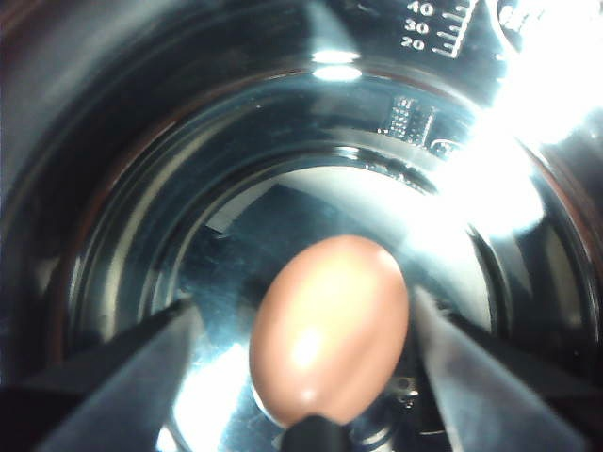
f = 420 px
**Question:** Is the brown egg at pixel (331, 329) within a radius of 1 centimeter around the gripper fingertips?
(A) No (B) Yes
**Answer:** (A) No

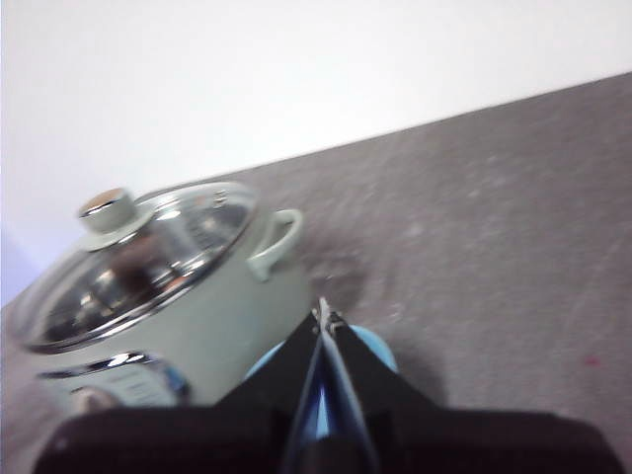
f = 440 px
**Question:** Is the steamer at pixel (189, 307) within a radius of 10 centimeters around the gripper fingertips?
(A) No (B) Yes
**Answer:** (A) No

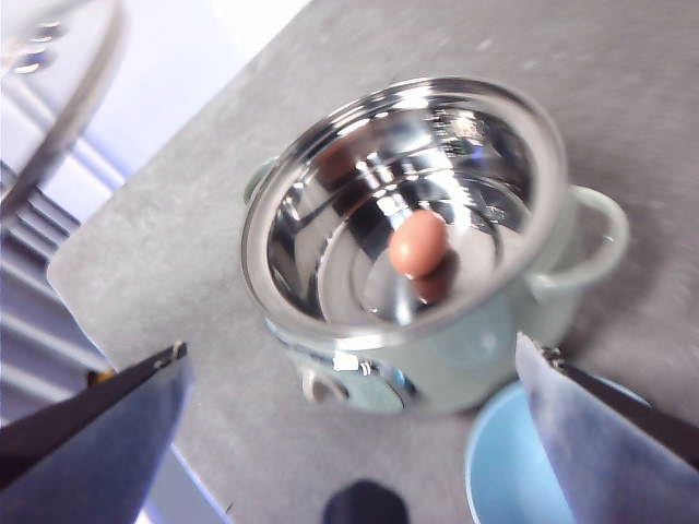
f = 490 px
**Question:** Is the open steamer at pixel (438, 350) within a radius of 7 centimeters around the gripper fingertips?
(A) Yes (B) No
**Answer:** (B) No

